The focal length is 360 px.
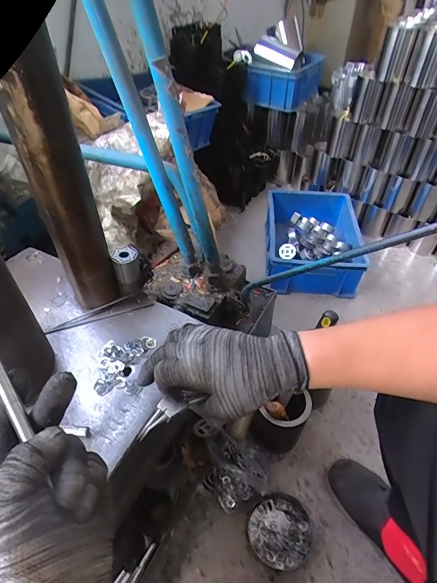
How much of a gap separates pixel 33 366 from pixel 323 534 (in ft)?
2.112

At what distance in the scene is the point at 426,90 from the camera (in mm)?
1084

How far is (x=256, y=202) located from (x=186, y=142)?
114.3 centimetres

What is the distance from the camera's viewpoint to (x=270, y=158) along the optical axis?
1.561 m

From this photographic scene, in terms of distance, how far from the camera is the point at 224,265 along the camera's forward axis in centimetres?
73.3

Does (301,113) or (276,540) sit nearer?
(276,540)

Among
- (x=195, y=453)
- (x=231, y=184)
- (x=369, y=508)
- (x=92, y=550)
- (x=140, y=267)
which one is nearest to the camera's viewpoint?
(x=92, y=550)

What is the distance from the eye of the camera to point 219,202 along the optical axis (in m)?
1.435

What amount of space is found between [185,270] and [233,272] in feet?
0.327

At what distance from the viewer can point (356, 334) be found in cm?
37.3

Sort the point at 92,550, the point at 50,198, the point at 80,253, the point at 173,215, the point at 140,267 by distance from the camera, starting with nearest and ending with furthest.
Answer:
1. the point at 92,550
2. the point at 50,198
3. the point at 80,253
4. the point at 140,267
5. the point at 173,215

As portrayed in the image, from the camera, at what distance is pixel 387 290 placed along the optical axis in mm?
1182

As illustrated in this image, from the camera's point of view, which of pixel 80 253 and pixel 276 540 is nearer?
pixel 80 253

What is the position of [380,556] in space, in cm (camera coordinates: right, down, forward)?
(30.9, 50.4, 69.1)

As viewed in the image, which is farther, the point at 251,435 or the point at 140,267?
the point at 251,435

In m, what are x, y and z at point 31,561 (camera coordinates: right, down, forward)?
(-0.106, 0.154, 0.207)

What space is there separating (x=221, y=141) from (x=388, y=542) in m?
1.296

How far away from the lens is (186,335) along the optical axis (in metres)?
0.415

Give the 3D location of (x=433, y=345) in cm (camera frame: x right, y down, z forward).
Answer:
(20.7, 5.2, 35.0)

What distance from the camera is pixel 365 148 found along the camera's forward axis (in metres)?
1.251

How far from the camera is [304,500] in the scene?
750 millimetres

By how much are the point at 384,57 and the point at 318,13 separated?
58.44 inches

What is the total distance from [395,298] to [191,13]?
1354mm
